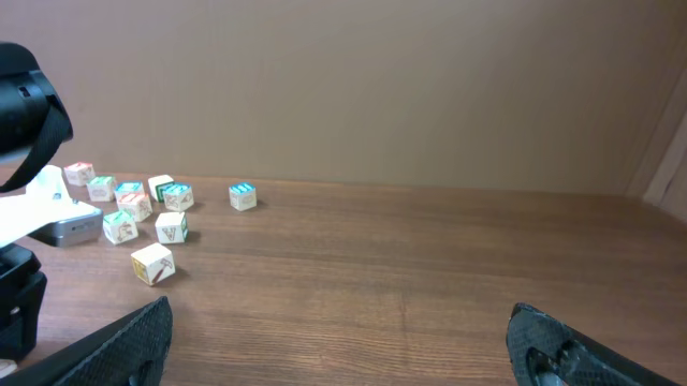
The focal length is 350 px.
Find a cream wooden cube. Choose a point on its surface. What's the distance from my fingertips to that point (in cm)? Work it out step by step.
Where the fingertips would meet: pixel (339, 319), depth ≈ 9.5 cm
Cream wooden cube: pixel (179, 192), depth ≈ 51.1 cm
Ahead = object depth - fingertip depth = 51.1 - 9.5 = 41.6 cm
Right of the fingertips ≈ -23.6 cm
Down from the fingertips ≈ -3.4 cm
Distance = √(ahead² + right² + down²) = √(41.6² + (-23.6)² + (-3.4)²) = 47.9 cm
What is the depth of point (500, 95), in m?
0.574
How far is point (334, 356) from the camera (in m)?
0.303
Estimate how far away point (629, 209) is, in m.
0.597
